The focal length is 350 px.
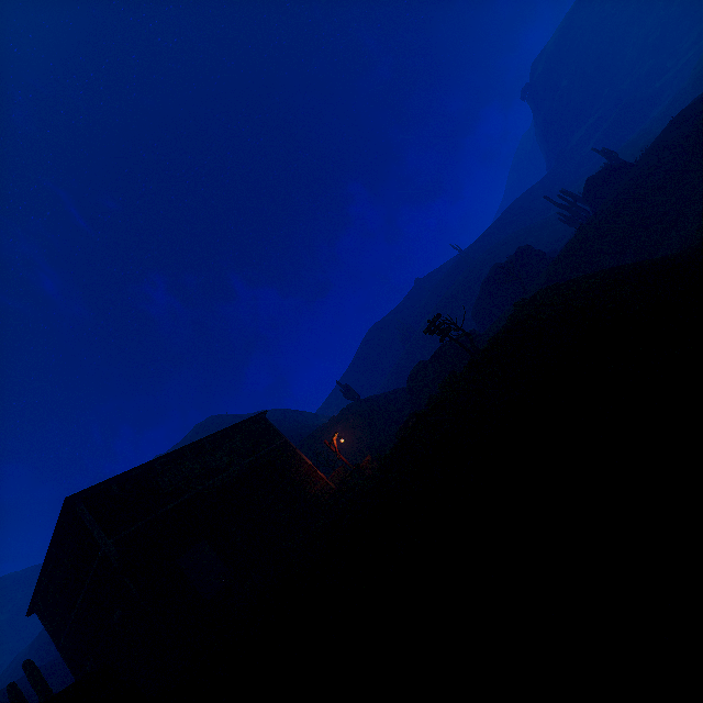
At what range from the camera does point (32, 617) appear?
2953 inches

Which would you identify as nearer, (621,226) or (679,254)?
(679,254)

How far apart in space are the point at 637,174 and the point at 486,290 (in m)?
18.4

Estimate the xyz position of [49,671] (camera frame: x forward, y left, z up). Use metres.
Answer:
(32.00, 27.45, -29.15)

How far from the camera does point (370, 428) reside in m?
36.6

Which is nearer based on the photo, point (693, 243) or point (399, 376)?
point (693, 243)

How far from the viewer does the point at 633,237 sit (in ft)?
91.6

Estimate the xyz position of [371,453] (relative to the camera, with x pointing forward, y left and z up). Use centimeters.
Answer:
(2955, -171, -854)

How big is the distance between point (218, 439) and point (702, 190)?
37982 millimetres

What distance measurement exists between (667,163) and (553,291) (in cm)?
2511

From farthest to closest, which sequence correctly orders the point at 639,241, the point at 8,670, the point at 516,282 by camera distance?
the point at 8,670, the point at 516,282, the point at 639,241

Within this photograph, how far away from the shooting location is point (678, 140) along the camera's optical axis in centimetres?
3086

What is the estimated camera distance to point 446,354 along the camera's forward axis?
112ft

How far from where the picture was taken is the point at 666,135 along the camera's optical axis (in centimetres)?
3297

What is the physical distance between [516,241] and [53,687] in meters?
83.3

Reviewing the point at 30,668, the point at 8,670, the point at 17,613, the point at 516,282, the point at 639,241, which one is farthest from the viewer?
the point at 17,613

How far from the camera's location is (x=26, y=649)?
4753 cm

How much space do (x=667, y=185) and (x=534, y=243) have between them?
34.2 m

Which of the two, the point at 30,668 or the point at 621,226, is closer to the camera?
the point at 30,668

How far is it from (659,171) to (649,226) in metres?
7.88

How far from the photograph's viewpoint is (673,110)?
2630 inches

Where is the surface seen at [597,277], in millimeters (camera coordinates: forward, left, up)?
(15609, -10902, 3293)

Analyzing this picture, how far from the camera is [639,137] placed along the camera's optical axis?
62.8 meters
